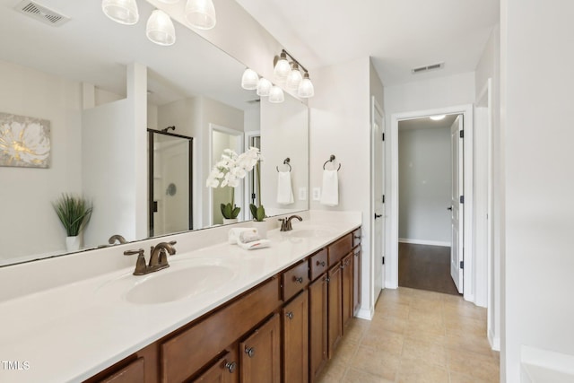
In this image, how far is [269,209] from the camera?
219cm

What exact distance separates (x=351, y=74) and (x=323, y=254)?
5.84ft

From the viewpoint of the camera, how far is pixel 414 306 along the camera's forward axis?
2688 mm

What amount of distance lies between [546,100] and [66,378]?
61.3 inches

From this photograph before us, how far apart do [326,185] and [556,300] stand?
5.79 ft

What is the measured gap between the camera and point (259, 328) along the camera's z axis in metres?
1.02

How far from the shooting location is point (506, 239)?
1.01m

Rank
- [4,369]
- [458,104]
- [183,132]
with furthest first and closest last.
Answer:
[458,104] > [183,132] > [4,369]

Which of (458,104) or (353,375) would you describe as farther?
(458,104)

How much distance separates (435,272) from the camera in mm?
3707

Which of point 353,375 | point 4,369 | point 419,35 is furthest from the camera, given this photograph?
point 419,35

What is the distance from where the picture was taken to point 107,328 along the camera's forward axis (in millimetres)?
633

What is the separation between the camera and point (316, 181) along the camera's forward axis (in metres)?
2.67

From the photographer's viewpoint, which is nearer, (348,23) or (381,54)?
(348,23)

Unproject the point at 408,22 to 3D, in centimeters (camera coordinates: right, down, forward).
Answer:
(91, -126, 198)

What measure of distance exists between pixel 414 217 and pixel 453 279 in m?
2.31

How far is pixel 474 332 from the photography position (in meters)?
2.22

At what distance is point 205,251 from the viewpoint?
4.63ft

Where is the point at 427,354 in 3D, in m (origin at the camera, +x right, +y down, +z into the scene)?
(1.02, 1.19, 1.93)

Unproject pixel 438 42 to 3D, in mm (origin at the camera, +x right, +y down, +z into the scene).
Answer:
(1283, -1264, 2256)

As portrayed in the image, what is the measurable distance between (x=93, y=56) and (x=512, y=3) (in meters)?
1.61

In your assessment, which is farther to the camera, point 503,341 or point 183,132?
point 183,132

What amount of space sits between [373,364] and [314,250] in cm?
105
